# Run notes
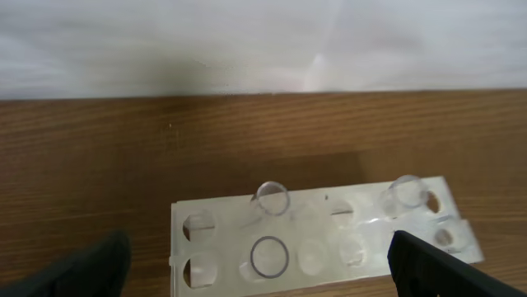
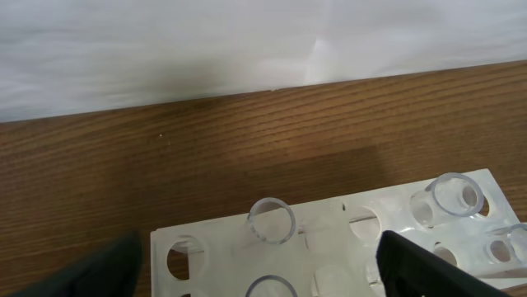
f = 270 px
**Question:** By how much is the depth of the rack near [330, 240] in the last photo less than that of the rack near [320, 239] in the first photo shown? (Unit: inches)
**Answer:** 1.2 inches

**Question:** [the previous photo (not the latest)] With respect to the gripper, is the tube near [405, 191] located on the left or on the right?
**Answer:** right

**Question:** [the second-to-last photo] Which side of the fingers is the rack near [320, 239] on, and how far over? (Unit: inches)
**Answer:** right by 1.4 inches

